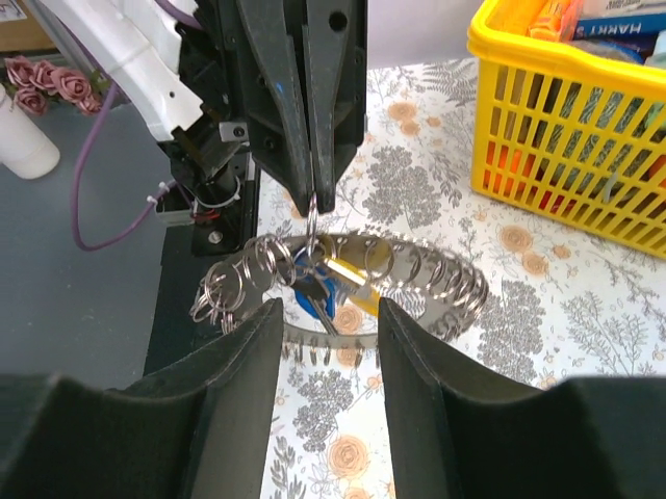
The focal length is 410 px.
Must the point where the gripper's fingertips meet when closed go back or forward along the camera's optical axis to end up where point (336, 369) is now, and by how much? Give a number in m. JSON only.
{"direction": "forward", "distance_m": 0.306}

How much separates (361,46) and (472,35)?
20.3 centimetres

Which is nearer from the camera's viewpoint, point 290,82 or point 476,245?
point 290,82

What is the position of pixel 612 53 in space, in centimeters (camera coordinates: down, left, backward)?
(-22.4, -31.1, -45.1)

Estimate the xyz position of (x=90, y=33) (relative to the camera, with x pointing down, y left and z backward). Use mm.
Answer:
(-213, 235, -390)

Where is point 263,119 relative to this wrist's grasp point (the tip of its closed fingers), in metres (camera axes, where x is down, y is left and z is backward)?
(-0.083, 0.031, -0.043)

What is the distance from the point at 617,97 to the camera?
341 mm

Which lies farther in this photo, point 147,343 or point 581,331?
point 147,343

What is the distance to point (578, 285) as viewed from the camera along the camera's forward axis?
47.4 cm

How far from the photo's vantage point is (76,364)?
0.49m

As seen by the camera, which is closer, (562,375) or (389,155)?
(562,375)

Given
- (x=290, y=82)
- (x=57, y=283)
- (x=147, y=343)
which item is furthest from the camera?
(x=57, y=283)

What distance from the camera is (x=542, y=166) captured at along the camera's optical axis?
0.45 m

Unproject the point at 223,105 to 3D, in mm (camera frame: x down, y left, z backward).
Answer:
(-118, 88, -324)

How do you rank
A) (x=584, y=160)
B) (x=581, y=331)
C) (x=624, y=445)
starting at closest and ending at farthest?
1. (x=624, y=445)
2. (x=584, y=160)
3. (x=581, y=331)

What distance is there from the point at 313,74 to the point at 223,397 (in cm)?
13.3

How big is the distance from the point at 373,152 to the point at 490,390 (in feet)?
1.90

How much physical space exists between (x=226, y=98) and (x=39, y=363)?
0.43 meters

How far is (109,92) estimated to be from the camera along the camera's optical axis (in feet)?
1.46

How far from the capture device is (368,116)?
660 mm

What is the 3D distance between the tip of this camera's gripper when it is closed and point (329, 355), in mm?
330

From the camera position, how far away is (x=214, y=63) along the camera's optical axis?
0.29 meters

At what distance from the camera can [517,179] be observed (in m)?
0.48

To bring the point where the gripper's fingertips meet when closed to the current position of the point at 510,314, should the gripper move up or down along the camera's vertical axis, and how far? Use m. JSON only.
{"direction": "down", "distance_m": 0.050}

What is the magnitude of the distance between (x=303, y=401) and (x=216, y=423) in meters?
0.40

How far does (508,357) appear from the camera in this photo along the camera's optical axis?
1.447 ft

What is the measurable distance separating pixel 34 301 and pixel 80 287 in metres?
0.06
